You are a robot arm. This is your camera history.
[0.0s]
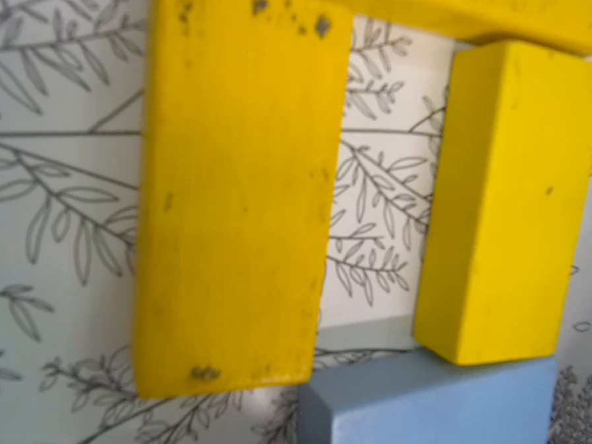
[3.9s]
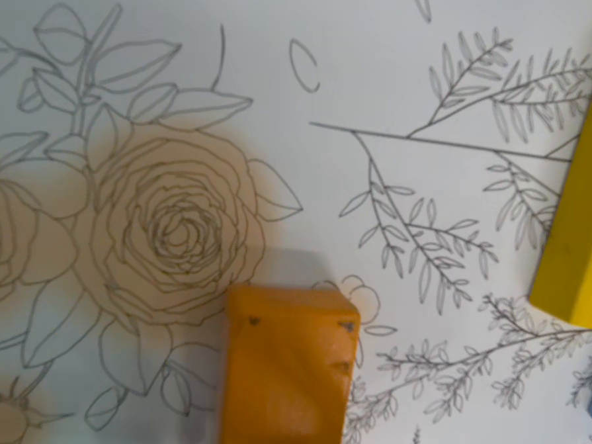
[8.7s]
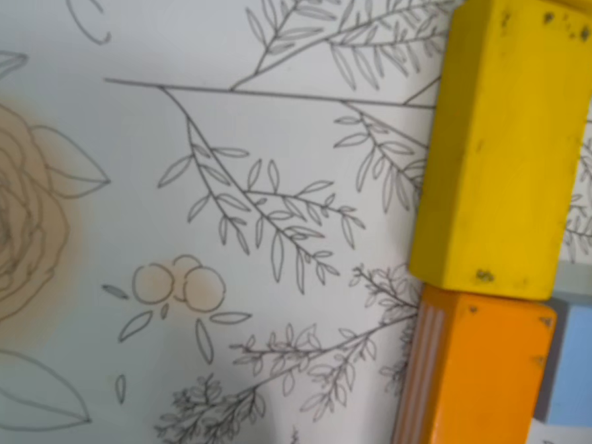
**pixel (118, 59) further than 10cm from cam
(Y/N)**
N

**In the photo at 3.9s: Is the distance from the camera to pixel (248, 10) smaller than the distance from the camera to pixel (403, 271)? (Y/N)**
Y

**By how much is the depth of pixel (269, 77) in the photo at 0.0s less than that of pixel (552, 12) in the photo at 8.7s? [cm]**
3.1cm

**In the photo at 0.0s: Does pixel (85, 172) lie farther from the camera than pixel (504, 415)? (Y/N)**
N

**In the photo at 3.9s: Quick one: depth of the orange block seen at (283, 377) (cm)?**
9.1cm

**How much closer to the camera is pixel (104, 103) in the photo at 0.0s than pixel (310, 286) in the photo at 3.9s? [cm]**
3.6cm

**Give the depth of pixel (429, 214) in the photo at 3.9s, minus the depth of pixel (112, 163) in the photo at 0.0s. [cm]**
4.0cm

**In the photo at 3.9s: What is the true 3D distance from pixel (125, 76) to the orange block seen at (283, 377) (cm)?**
6.5cm

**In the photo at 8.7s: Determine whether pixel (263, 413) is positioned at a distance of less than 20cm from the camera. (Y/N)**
Y

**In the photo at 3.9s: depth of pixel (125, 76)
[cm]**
8.7cm

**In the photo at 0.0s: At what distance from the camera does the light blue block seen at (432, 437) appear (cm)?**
9.0cm

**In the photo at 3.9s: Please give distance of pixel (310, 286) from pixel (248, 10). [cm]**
5.8cm

